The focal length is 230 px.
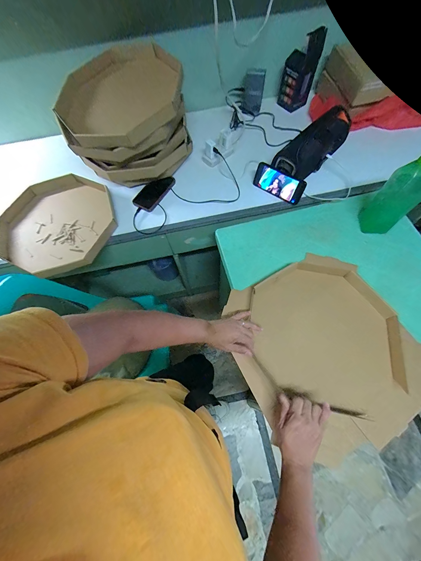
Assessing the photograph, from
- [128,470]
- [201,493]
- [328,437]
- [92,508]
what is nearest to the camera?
[92,508]

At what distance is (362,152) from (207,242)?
61.6 cm

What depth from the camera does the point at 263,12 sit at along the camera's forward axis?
0.698 metres

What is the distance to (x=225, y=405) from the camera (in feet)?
3.802

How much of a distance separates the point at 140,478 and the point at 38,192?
0.937 m

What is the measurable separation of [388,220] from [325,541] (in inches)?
50.78

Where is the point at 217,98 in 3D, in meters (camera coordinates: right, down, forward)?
(0.027, -0.702, 0.889)

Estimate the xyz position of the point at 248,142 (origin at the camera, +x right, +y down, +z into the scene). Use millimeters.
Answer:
(139, -513, 853)

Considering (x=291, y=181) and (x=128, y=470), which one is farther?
(x=291, y=181)

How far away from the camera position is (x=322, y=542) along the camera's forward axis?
3.142 ft

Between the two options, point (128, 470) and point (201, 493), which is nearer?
point (128, 470)

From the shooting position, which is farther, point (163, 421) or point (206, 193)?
point (206, 193)

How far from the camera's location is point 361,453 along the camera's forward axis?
3.516 ft

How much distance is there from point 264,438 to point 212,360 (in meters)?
0.428

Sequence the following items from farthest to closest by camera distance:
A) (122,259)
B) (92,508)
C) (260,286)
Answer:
(122,259)
(260,286)
(92,508)

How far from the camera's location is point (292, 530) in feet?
1.081

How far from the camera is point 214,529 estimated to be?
7.72 inches

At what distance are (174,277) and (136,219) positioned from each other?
2.002ft

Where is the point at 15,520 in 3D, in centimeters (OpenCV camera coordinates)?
(-10.4, 12.7, 12.2)

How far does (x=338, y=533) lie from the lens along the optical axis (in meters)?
0.967

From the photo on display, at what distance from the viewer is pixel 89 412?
0.186 metres

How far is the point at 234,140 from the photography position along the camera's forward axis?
2.759 ft

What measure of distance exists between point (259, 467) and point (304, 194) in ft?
3.838
